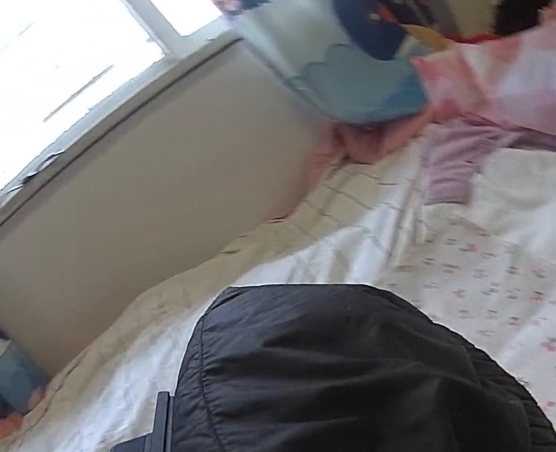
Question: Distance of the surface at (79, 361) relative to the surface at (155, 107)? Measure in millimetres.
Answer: 609 mm

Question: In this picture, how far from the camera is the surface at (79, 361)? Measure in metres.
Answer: 0.85 m

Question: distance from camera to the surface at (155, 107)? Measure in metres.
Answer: 0.95 m

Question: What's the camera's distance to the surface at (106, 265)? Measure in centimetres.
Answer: 96 cm

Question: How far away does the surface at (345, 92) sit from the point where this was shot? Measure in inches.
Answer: 36 in

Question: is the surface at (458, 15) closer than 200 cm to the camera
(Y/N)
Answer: Y

